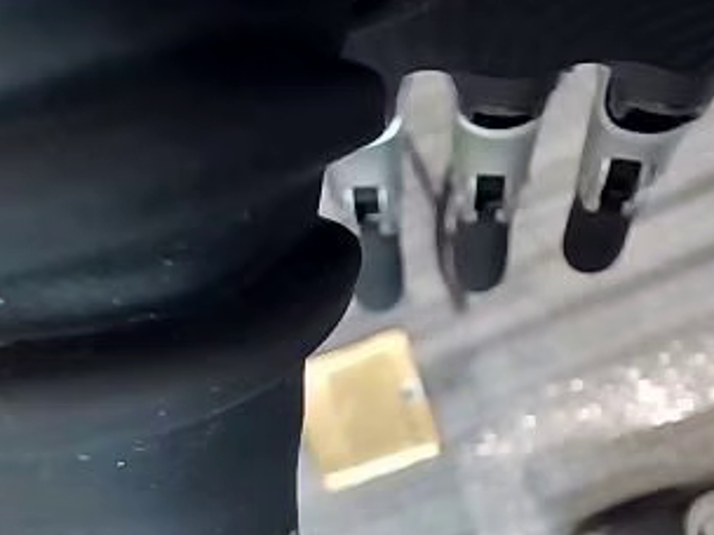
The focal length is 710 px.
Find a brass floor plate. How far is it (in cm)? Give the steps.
Position in the image: (367, 428)
Edge pixels: (343, 348), (384, 472)
Apparent size = √((384 - 343)² + (472 - 348)²) = 131 px
Real size ≈ 11.8 cm
Distance = focal length · real size / apparent size = 710 · 11.8 / 131 = 64.0 cm
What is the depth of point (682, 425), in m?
0.591
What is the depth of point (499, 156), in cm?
14.5
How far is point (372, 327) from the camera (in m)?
0.636
